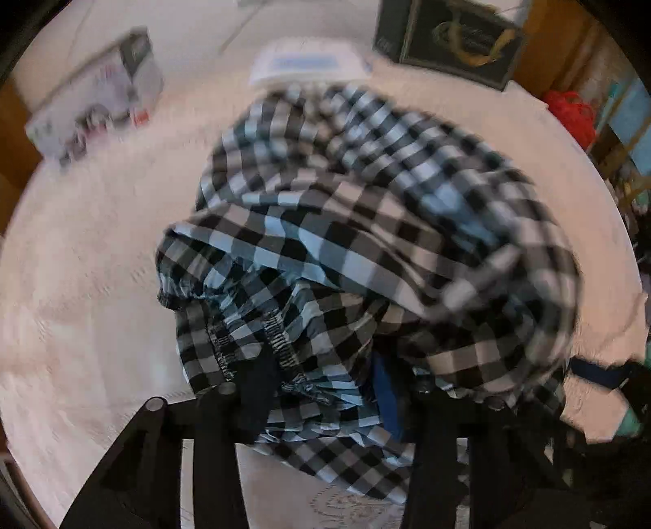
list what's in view Crumpled checked fabric, a pale-covered round table, a printed box, a small white and bluish item, a dark bag or box with a gold-coloured handle, a red item in the background, and black gripper parts.
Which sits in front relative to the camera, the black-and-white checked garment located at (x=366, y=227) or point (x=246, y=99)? black-and-white checked garment located at (x=366, y=227)
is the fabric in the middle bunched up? Yes, it's crumpled.
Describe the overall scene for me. A crumpled checked cloth item sits in the middle of a round table with a pale cover, with black gripper parts reaching in from the bottom. A printed box, a small white and bluish item and a dark bag or box with a gold-coloured handle are near the far edge. Some clutter, including something red, is visible past the table at the upper right.
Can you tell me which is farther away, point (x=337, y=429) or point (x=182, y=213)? point (x=182, y=213)
